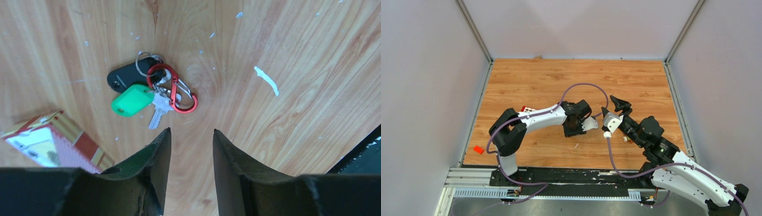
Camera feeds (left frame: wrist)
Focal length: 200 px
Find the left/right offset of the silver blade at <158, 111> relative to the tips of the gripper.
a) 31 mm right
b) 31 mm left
b

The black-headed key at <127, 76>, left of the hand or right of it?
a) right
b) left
b

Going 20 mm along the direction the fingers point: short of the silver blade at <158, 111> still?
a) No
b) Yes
b

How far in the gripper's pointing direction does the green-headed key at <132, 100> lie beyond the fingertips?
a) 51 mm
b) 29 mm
b

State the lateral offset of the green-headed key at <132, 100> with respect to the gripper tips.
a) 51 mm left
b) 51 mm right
a

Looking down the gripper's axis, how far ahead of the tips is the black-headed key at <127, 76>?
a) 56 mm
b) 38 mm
b

